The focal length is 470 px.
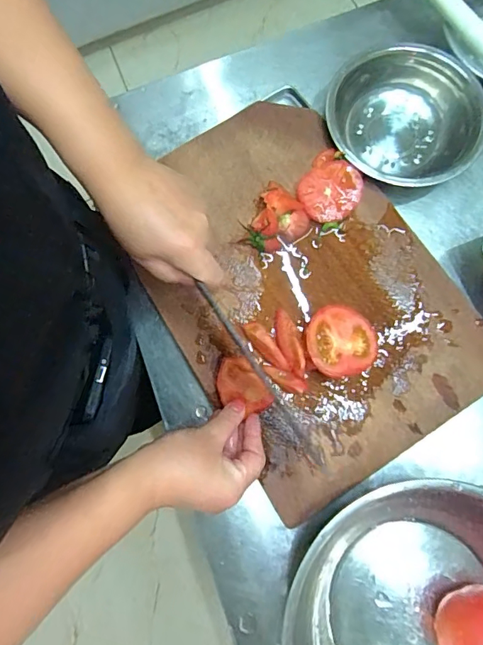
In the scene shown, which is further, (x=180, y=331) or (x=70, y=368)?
(x=180, y=331)

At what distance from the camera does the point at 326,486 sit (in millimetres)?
480

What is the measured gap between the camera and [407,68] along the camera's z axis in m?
0.516

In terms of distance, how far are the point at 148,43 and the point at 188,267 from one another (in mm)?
1373

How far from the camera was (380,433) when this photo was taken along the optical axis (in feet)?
1.583

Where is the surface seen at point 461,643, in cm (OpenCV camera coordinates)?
(18.2, 25.7, 44.9)

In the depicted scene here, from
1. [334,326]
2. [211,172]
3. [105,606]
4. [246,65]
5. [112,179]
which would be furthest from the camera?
[105,606]

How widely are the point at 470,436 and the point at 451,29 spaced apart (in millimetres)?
453

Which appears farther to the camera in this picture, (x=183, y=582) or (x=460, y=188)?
(x=183, y=582)

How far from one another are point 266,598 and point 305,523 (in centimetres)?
8.1

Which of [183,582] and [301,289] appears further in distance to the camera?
[183,582]

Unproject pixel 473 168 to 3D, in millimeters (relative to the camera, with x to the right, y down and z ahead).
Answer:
(271, -188, 536)

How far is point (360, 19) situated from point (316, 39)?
63 millimetres

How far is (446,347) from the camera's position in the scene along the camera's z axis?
0.490 meters

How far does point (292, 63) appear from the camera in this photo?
568mm

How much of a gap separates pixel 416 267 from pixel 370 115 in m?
0.207

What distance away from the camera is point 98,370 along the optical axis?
1.298 feet

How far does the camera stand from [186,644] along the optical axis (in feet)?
4.033

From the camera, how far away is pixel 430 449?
507 mm

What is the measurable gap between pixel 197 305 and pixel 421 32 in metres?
0.433

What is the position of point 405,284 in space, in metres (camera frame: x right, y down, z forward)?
(0.172, -0.048, 0.498)

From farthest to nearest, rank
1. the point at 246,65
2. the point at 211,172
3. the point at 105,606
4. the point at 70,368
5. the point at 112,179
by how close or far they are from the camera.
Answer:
the point at 105,606, the point at 246,65, the point at 211,172, the point at 70,368, the point at 112,179

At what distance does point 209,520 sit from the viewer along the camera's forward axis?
51.3 cm
